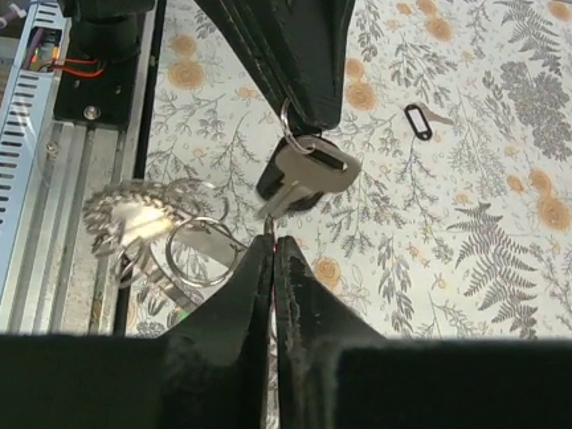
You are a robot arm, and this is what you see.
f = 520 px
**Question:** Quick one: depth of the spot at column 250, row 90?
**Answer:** It's roughly 22.1 inches from the lens.

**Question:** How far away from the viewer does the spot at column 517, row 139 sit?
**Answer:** Around 25.2 inches.

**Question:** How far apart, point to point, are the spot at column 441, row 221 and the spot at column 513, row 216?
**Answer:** That's roughly 3.7 inches.

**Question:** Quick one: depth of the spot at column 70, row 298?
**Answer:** It's roughly 17.0 inches from the lens.

